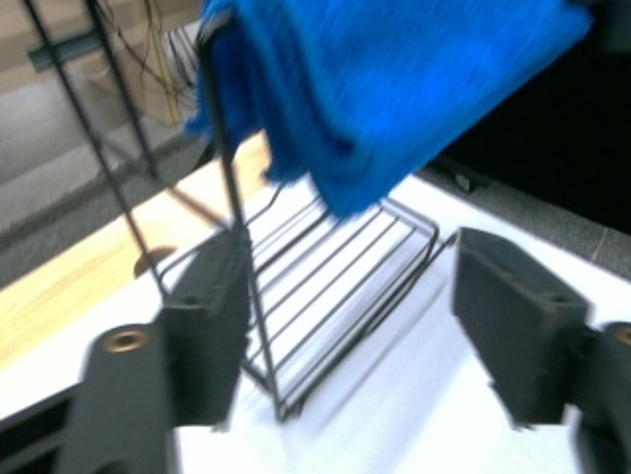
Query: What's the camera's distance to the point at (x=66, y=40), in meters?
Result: 1.184 m
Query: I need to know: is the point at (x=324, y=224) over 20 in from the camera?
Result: no
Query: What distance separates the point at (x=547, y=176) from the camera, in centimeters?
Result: 120.4 cm
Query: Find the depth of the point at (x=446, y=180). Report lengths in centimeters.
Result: 131.6 cm
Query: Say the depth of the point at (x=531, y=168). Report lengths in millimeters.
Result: 1220 mm
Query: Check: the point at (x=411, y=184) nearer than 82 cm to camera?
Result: yes
